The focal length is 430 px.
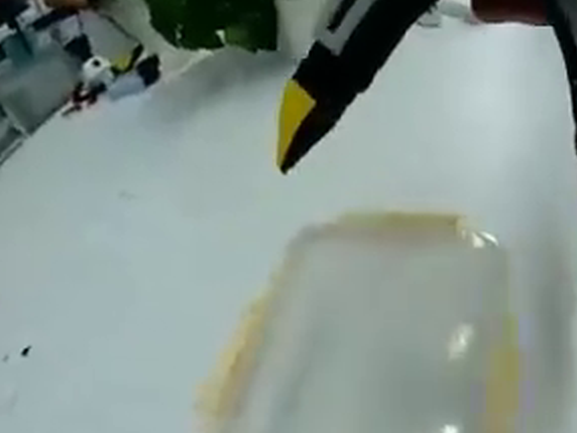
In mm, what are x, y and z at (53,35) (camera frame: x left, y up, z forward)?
(2808, 2309, 4226)

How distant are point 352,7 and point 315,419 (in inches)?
8.10

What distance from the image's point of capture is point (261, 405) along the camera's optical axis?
0.227m

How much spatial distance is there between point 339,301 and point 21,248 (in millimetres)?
426

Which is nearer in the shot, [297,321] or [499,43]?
[297,321]

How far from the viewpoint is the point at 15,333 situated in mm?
348

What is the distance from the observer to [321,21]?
0.596ft

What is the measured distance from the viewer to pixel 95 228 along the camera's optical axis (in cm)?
43.6

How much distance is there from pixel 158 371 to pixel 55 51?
9.438ft

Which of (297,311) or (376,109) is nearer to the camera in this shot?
(297,311)

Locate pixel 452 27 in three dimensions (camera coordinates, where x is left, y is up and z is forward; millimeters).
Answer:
(-277, 362, 690)

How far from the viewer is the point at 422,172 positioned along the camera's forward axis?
0.359 meters

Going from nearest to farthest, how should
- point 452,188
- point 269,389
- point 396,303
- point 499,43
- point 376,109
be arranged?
point 269,389, point 396,303, point 452,188, point 376,109, point 499,43

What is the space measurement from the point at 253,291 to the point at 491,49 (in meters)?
0.537

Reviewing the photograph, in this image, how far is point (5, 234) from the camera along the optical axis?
0.524 m

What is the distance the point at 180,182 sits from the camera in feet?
1.475

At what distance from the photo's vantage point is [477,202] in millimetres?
314

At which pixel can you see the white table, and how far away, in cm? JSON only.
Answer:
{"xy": [59, 339], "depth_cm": 32.0}

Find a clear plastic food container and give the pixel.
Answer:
[362,405]
